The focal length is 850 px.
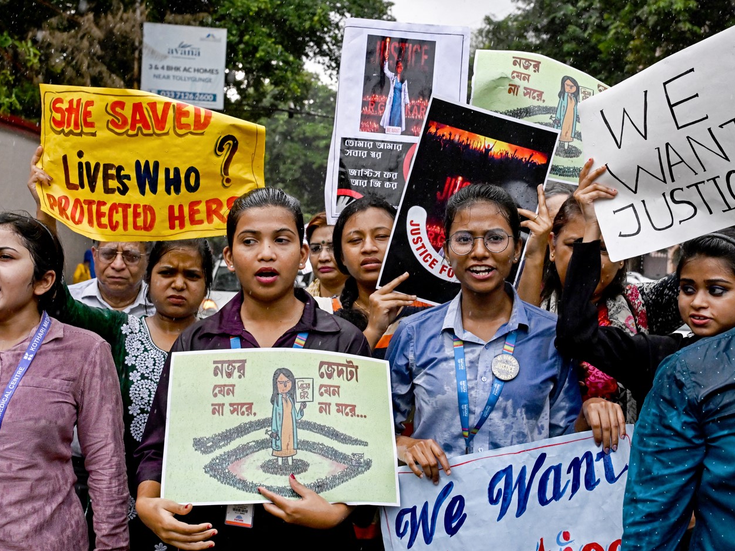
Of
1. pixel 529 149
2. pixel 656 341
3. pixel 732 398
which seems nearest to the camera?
pixel 732 398

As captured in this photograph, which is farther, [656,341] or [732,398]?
[656,341]

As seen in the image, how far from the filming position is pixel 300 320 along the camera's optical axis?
2.96m

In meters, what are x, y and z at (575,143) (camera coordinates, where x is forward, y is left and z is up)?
(4.53, -1.11, 0.70)

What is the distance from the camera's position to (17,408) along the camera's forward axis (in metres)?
2.79

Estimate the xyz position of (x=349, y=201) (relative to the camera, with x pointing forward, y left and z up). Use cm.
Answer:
(438, 9, 38)

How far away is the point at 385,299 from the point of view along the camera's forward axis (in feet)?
11.3

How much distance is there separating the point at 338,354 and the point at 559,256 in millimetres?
1265

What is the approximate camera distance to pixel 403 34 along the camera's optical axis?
4467mm

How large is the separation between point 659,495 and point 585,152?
148 cm

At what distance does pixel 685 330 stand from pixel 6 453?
41.2 feet

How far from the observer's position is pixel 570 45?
60.4ft

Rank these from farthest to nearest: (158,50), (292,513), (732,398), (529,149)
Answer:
(158,50), (529,149), (292,513), (732,398)

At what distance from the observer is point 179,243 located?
158 inches

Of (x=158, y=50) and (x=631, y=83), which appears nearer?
(x=631, y=83)

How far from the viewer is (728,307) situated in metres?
2.94

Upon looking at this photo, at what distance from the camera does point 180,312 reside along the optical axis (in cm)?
382

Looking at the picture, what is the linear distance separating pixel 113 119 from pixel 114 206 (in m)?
0.42

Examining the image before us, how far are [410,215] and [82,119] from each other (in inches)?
65.7

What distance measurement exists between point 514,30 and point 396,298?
21695 mm

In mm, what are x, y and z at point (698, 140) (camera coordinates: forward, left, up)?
(3028, -1182, 483)

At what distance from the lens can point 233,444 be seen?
265cm

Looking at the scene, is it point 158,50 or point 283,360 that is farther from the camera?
point 158,50
